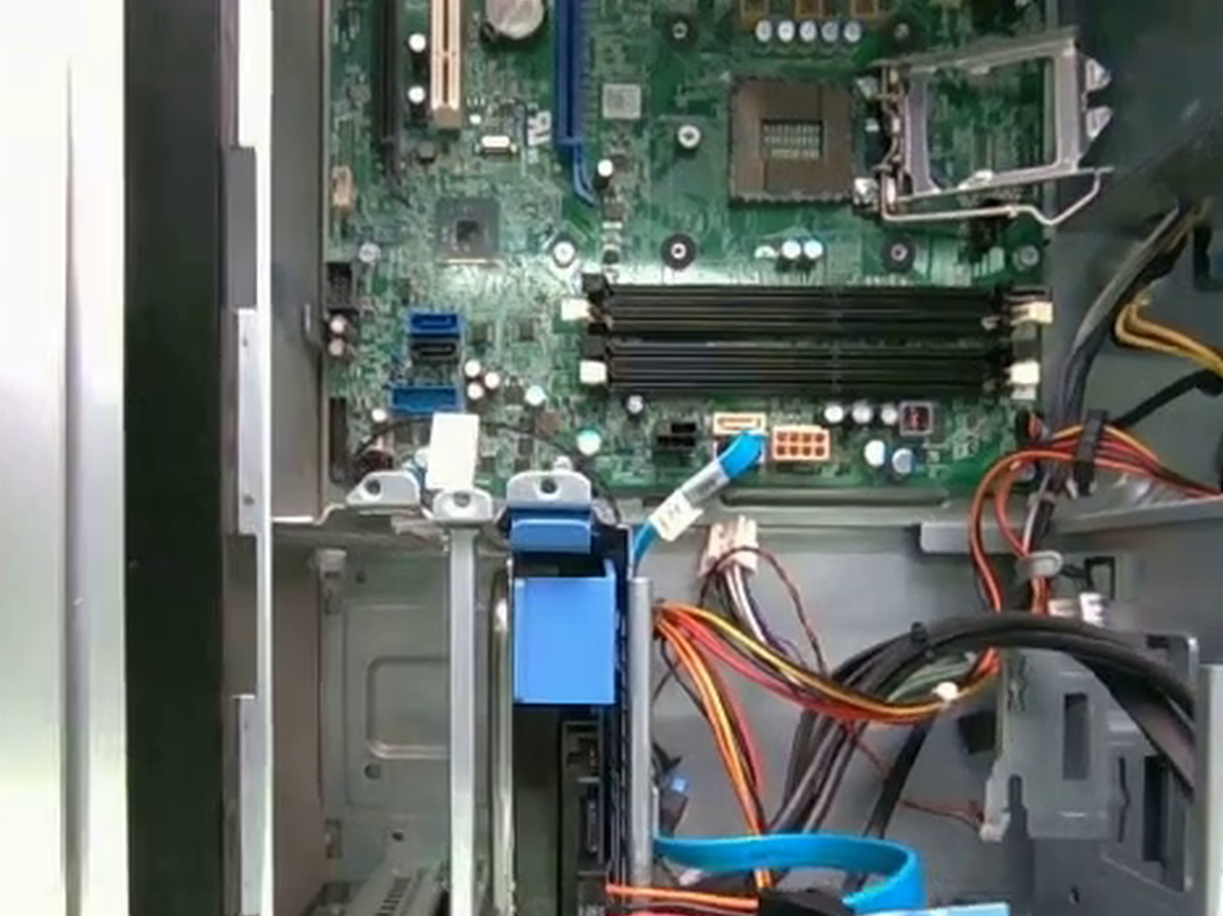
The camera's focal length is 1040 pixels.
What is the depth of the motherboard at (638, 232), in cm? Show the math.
Actual size ≈ 24.5 cm
Endpoints: (326, 232), (1040, 232)
Size in the image = 1040 − 326 = 714 px
Depth = focal length × actual size ÷ size in the image = 1040 × 24.5 ÷ 714 = 35.7 cm
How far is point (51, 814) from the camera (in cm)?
37.9
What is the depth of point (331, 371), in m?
0.356
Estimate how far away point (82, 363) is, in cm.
37.5
